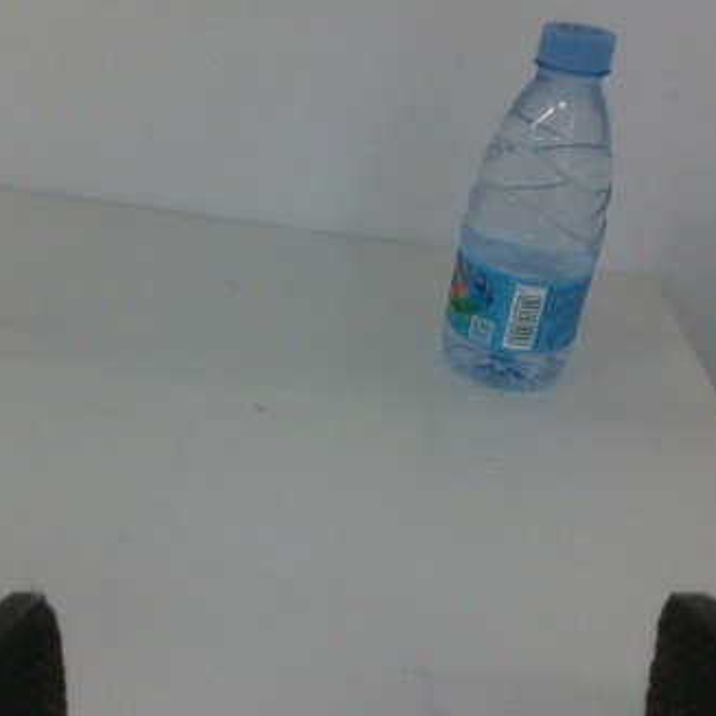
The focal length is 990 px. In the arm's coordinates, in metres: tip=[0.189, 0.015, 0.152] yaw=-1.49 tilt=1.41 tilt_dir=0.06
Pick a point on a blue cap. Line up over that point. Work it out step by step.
Blue cap: at (576, 44)
Where the gripper would land: below the picture
Error right in the picture ≈ 0.103 m
Error up in the picture ≈ 0.351 m
Picture right, in the arm's axes = (cos(yaw), sin(yaw)) = (cos(-1.49), sin(-1.49)) = (0.081, -0.997)
Picture up, in the arm's axes = (-sin(yaw), cos(yaw)) = (0.997, 0.081)
Move = error right * picture right + error up * picture up = 0.103 * (0.081, -0.997) + 0.351 * (0.997, 0.081) = (0.358, -0.074) m
New position = tip + move = (0.189, 0.015) + (0.358, -0.074) = (0.547, -0.059) m
Distance to move = sqrt(0.358^2 + (-0.074)^2) = 0.366 m
Already lined up (within 0.02 m)? 0.366 >= 0.02, so no
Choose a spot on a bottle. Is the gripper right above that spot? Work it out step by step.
Bottle: at (537, 206)
Where the gripper would land: below the picture
Error right in the picture ≈ 0.100 m
Error up in the picture ≈ 0.341 m
Picture right, in the arm's axes = (cos(yaw), sin(yaw)) = (cos(-1.49), sin(-1.49)) = (0.081, -0.997)
Picture up, in the arm's axes = (-sin(yaw), cos(yaw)) = (0.997, 0.081)
Move = error right * picture right + error up * picture up = 0.100 * (0.081, -0.997) + 0.341 * (0.997, 0.081) = (0.348, -0.072) m
New position = tip + move = (0.189, 0.015) + (0.348, -0.072) = (0.537, -0.057) m
Distance to move = sqrt(0.348^2 + (-0.072)^2) = 0.355 m
Lined up (within 0.02 m)? 0.355 >= 0.02, so no
